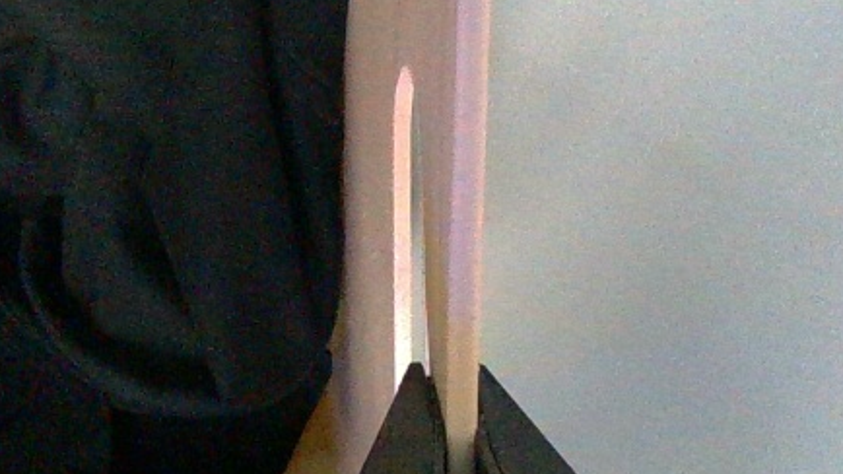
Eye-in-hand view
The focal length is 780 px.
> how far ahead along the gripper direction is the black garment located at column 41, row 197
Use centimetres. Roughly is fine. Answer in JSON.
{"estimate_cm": 13}
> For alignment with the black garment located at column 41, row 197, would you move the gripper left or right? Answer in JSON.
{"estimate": "left"}
